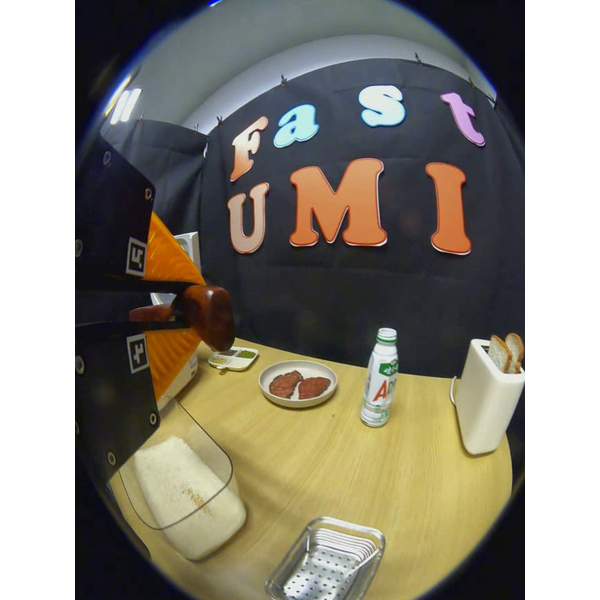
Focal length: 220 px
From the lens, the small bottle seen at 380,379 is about 13.1 in away.
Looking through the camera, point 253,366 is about 25.6 in away.
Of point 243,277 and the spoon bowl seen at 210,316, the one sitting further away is point 243,277.
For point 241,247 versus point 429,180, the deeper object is point 241,247.
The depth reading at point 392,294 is 23.7 in.
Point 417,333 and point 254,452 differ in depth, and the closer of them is point 254,452.
